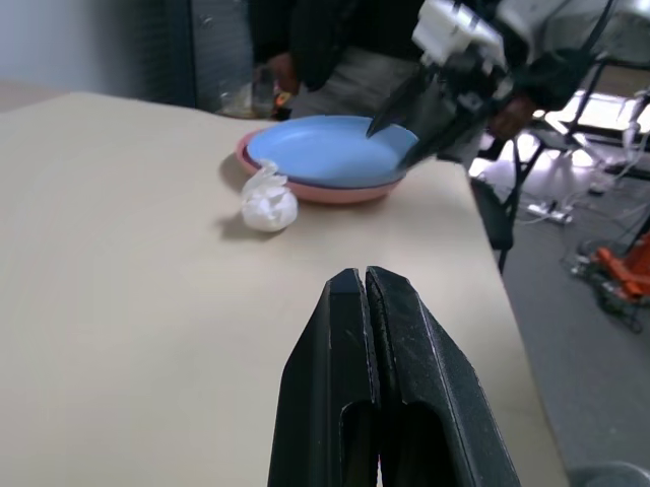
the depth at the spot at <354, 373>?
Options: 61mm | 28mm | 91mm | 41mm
61mm
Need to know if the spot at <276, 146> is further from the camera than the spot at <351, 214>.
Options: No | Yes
Yes
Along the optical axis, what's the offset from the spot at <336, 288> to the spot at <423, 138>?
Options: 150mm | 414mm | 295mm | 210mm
295mm
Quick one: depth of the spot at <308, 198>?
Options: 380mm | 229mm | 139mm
380mm
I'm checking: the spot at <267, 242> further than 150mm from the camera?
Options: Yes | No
Yes
